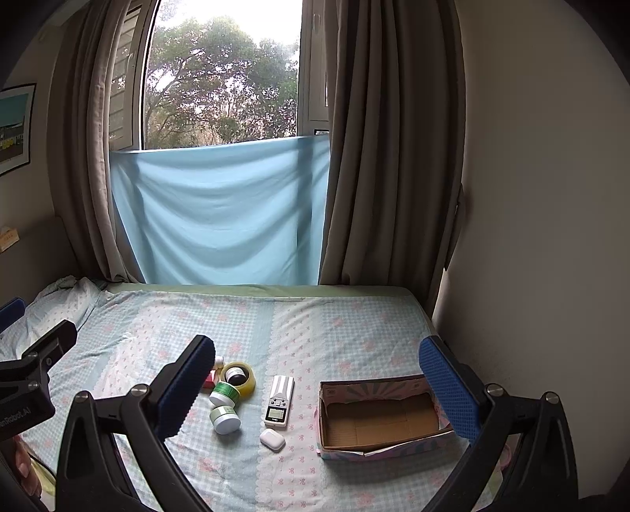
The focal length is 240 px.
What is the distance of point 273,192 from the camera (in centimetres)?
103.4

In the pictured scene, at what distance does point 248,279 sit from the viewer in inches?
47.75

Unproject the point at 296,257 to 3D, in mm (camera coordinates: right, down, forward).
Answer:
(-94, -50, 1191)

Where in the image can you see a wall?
(532, 236)

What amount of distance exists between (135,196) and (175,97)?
546mm

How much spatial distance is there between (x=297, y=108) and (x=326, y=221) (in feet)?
1.685

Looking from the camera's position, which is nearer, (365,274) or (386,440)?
(386,440)

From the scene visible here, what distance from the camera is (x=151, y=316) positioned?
2.512 feet

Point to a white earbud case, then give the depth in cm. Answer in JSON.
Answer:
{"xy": [273, 439], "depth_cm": 44.4}

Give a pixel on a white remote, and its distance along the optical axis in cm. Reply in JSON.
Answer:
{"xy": [280, 401], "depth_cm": 53.5}

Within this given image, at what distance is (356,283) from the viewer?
1.051 metres

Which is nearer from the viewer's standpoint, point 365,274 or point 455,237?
point 455,237

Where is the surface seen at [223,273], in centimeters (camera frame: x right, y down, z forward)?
(-47.6, 3.1, 118.7)

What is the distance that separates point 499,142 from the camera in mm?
550

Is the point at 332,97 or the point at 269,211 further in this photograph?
the point at 269,211

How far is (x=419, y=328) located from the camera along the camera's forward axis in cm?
78.1

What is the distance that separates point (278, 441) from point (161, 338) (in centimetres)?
52.4

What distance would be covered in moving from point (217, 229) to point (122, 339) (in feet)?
2.207

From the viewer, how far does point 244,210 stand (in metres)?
1.063

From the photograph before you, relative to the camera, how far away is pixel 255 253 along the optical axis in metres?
1.160

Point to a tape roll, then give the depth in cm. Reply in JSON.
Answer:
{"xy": [249, 383], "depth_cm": 56.1}
